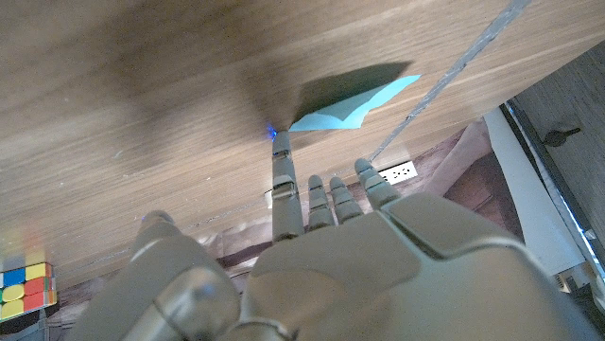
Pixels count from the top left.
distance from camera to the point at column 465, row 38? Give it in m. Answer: 0.140
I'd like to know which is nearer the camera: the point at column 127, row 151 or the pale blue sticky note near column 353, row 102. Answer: point at column 127, row 151
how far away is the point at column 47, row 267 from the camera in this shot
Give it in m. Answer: 0.320
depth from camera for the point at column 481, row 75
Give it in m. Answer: 0.207
